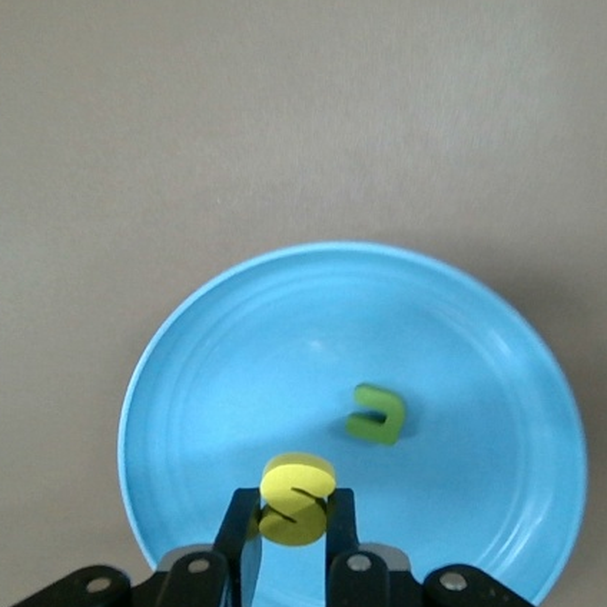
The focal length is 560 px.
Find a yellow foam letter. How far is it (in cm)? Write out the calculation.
Pixel: (294, 500)
Edges: (283, 544), (306, 454)
Apparent size = sqrt((306 - 283)^2 + (544 - 454)^2) = 93 px
Real size: about 2.6 cm
Depth = focal length * real size / apparent size = 560 * 2.6 / 93 = 15.7 cm
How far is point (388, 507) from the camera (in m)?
0.25
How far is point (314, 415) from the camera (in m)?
0.25
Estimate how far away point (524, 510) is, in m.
0.24
